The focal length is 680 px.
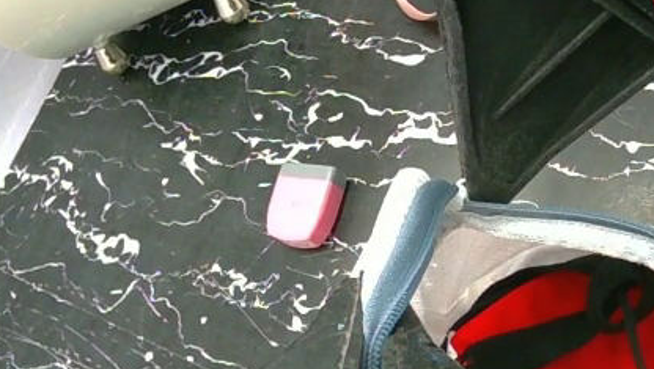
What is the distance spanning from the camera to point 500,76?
0.193m

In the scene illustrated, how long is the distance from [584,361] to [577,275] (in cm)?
3.7

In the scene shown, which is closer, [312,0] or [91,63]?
[312,0]

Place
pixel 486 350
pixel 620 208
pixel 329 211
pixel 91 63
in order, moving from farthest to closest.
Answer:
pixel 91 63 > pixel 329 211 > pixel 620 208 > pixel 486 350

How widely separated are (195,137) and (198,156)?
19 mm

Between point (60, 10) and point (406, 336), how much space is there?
46.9 centimetres

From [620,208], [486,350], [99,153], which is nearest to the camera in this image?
[486,350]

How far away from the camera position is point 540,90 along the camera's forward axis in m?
0.195

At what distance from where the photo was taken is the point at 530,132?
203 millimetres

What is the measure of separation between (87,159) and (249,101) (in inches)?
6.37

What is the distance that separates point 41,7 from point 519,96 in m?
0.411

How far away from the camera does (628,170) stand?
36.4 centimetres

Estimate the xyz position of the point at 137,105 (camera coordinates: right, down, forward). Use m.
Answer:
(-0.157, -0.065, 0.589)

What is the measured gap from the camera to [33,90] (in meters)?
0.665

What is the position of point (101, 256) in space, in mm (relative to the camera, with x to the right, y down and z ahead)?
(-172, 56, 535)

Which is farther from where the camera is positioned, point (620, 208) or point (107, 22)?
point (107, 22)

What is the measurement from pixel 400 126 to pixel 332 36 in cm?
10.5

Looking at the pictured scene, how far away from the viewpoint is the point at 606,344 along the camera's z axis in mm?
259

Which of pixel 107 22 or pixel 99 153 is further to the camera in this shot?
pixel 99 153

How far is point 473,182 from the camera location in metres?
0.215

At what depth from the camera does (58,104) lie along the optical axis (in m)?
0.644

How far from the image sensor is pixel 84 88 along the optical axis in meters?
0.635

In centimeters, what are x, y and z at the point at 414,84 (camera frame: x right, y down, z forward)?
(6.0, -6.7, 45.9)
